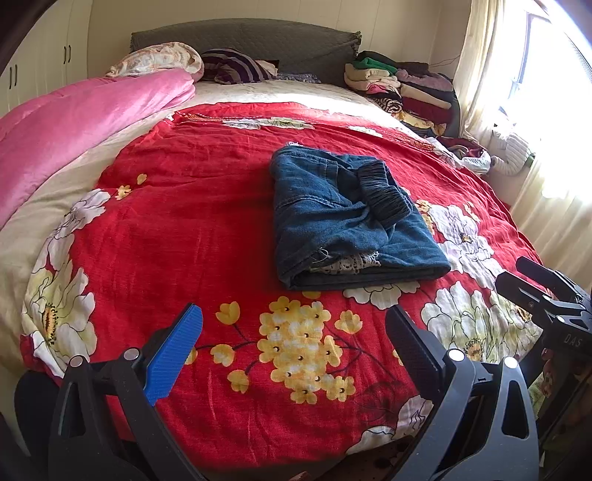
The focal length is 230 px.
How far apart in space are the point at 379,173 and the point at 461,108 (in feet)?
6.112

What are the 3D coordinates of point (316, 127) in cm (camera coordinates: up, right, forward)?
(27.4, 5.0, 48.0)

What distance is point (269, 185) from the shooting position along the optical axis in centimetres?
27.8

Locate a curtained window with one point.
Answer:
[536, 92]

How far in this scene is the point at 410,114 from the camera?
1.374m

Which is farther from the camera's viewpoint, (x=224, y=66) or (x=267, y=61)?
(x=267, y=61)

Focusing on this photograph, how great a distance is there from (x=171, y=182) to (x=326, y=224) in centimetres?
22.3

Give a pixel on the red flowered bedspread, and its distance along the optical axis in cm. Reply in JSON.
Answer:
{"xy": [177, 229], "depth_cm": 20.7}

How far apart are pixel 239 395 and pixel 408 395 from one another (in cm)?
13.6

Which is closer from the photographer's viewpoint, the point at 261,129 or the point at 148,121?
the point at 261,129

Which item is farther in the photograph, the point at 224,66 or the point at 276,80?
the point at 276,80

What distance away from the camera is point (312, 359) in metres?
0.151

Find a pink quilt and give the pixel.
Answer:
(74, 122)

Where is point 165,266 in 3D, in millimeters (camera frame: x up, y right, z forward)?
(-19, -114, 176)

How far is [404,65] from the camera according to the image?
126.0 cm

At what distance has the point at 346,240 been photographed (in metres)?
0.162

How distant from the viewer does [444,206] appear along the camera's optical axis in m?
0.314

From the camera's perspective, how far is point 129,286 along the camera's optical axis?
15.6 cm

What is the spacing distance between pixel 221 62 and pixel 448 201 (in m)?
1.570

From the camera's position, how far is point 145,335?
13.6 cm
